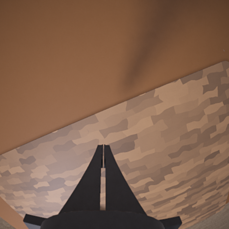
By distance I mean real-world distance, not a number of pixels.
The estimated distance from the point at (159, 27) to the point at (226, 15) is 115 millimeters.
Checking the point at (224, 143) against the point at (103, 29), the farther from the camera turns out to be the point at (224, 143).
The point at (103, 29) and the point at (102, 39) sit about 11 millimeters from each other.
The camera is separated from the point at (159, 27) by 144 millimeters.
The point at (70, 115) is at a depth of 177 millimeters.
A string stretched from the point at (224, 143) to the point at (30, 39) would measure 325 millimeters.
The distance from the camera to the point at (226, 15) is 134 millimeters.
